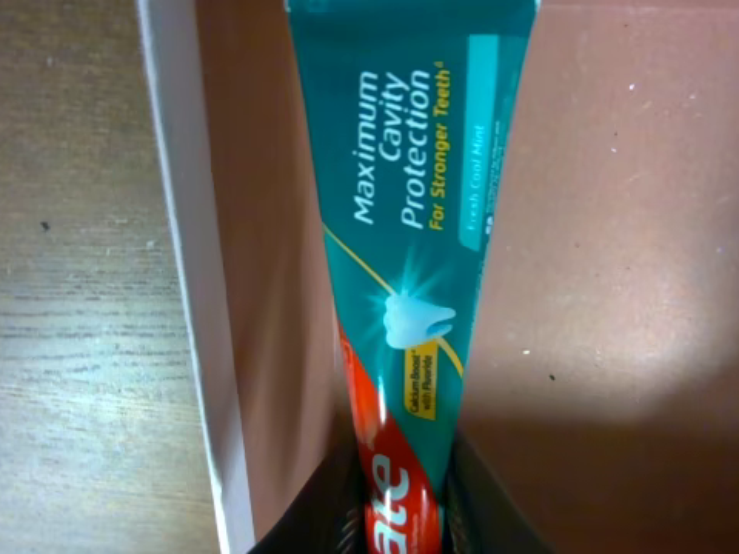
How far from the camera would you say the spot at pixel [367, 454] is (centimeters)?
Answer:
7.7 centimeters
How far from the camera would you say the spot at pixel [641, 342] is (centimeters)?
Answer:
16.6 centimeters
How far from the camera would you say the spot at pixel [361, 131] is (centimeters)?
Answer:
7.1 centimeters
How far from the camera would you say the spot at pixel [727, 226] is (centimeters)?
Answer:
14.7 centimeters
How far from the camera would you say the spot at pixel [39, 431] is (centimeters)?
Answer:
22.6 centimeters
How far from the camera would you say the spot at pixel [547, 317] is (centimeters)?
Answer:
16.9 centimeters
